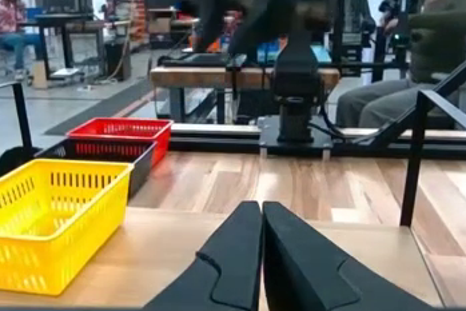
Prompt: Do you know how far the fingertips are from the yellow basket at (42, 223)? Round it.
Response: 15 in

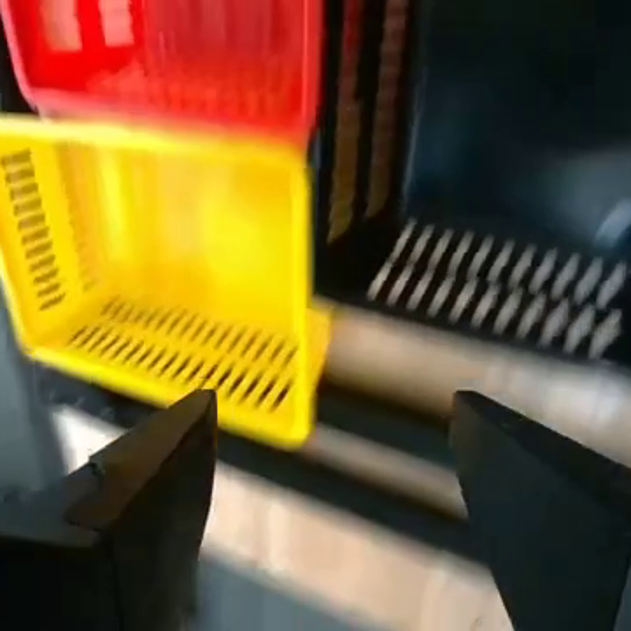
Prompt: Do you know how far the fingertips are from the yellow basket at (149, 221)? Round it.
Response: 8 in

